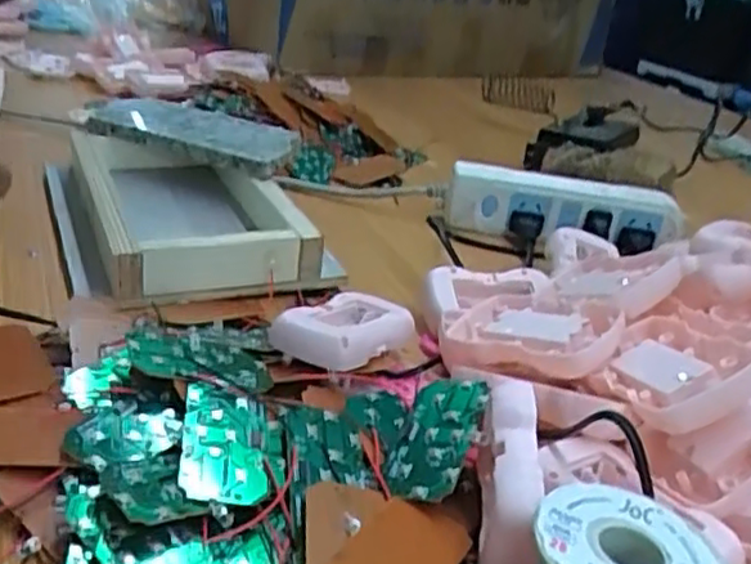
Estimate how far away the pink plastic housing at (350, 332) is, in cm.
44.8
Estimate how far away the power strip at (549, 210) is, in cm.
66.7
